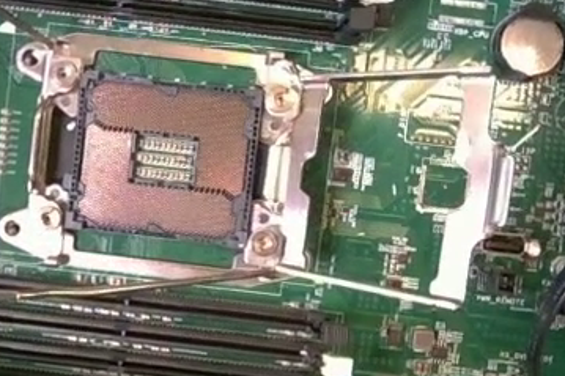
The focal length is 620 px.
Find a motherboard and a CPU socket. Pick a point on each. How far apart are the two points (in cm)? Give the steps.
Motherboard: at (257, 175), depth ≈ 20.3 cm
CPU socket: at (191, 162), depth ≈ 20.2 cm
Gap in the image plane ≈ 2.2 cm
Depth gap = 20.3 - 20.2 = 0.1 cm
Straight-line distance = √(gap in the image plane² + depth gap²) = √(2.2² + 0.1²) = 2.2 cm
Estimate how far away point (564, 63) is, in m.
0.20
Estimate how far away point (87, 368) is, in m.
0.21
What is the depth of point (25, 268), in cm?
20.5
